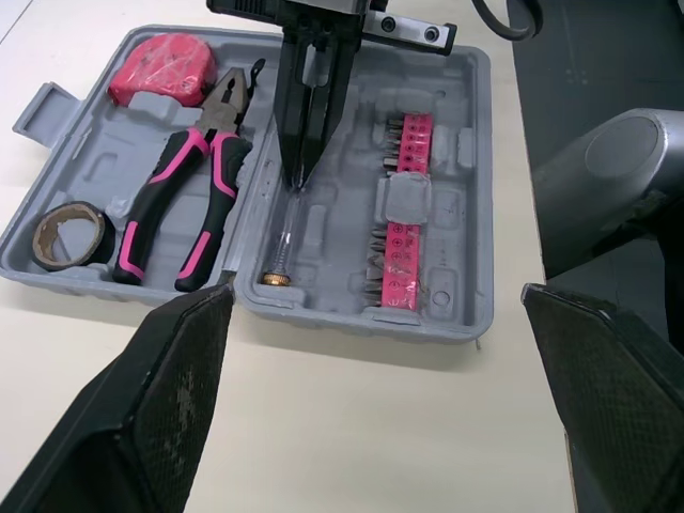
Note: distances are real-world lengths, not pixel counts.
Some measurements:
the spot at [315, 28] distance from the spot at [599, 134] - 27 cm
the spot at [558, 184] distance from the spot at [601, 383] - 34 cm
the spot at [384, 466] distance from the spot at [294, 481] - 4 cm
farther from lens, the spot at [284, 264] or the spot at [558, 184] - The spot at [558, 184]
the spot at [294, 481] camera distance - 17 cm
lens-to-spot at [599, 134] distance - 34 cm
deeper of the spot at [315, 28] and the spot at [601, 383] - The spot at [315, 28]
